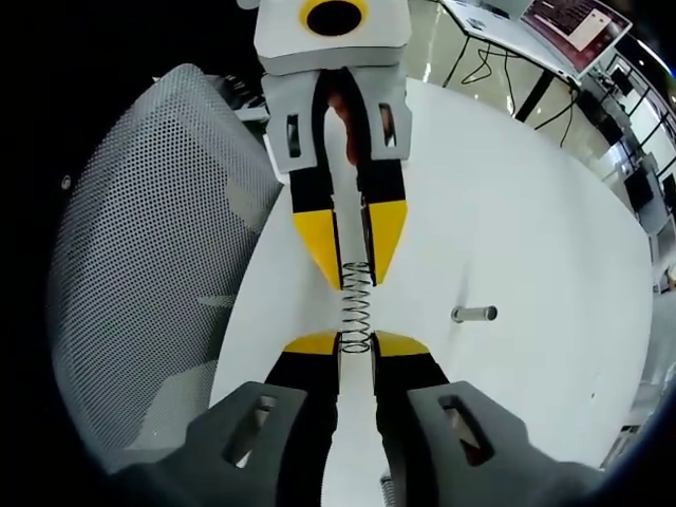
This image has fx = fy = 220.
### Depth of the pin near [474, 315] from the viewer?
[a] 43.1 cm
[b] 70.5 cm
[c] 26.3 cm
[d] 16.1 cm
[d]

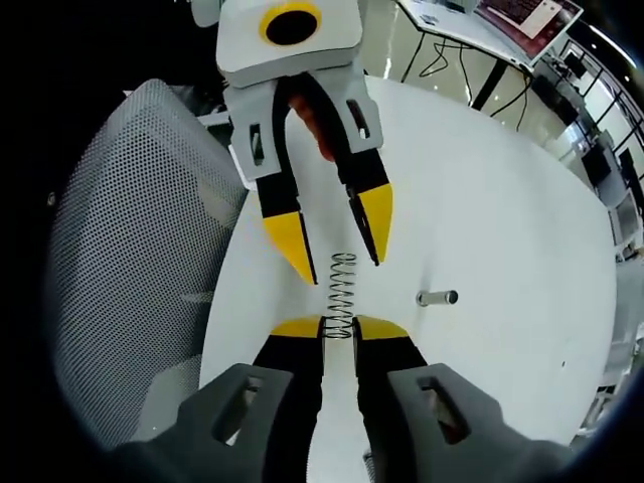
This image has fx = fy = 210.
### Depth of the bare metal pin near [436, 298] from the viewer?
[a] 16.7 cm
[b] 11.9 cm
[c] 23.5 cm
[a]

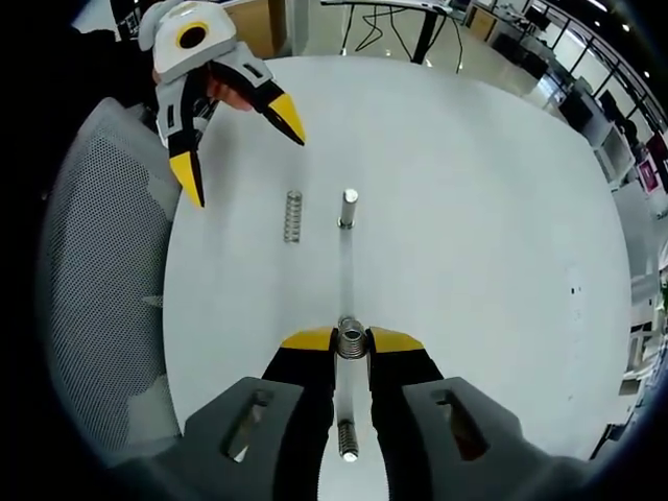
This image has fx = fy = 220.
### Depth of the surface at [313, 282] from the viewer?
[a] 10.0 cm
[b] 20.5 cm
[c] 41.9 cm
[b]

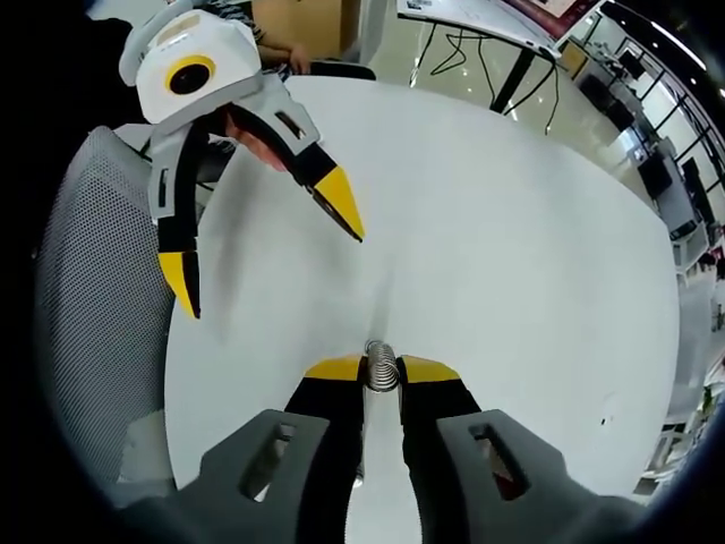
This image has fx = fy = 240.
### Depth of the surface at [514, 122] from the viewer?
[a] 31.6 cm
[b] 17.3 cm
[a]

